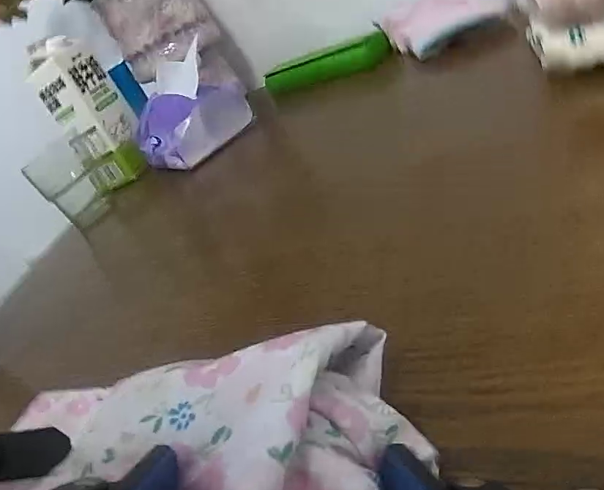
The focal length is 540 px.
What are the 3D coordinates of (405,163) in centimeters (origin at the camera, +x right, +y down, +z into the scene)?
(6.8, -5.5, 35.3)

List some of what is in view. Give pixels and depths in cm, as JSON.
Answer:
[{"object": "green box", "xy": [329, 62], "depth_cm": 60.5}, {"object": "carton", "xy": [78, 109], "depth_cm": 64.8}, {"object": "tissue pack", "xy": [192, 123], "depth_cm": 56.8}]

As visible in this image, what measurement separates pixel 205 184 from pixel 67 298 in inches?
6.66

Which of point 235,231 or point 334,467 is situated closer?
point 334,467

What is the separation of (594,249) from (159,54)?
2.054ft

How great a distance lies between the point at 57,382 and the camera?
0.344 metres

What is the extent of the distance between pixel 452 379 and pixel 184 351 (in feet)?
0.525

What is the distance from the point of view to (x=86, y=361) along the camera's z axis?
0.348 metres

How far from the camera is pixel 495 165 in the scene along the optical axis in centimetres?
29.9

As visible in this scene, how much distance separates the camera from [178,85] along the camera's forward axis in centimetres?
60.5

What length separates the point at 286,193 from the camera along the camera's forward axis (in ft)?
1.329

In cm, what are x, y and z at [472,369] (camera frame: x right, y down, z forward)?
(6.3, 4.4, 19.0)

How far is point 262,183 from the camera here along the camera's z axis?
1.464 feet

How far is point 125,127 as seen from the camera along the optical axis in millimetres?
696

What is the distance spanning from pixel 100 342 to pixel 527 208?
287 mm

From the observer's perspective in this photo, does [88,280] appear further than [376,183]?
Yes

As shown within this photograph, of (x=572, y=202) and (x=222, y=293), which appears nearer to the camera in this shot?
(x=572, y=202)

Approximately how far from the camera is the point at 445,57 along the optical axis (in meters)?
0.502
